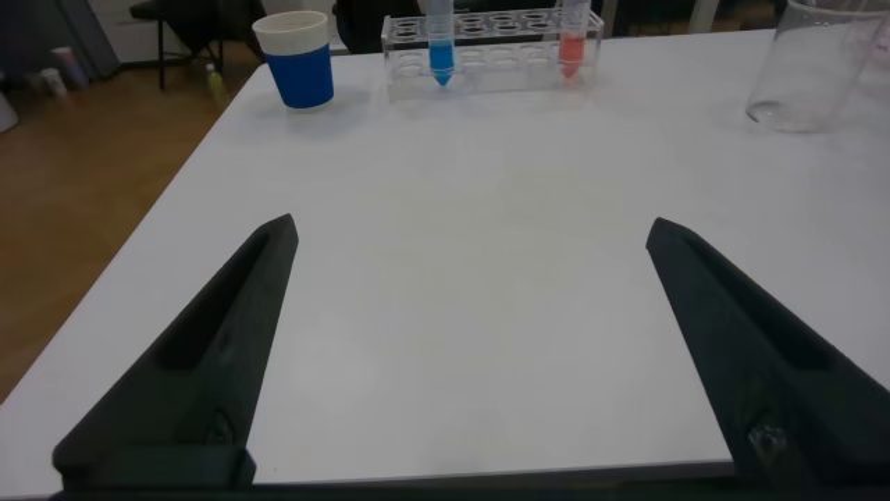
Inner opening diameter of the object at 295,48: 67 millimetres
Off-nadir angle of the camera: 47 deg
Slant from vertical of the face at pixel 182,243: 90 deg
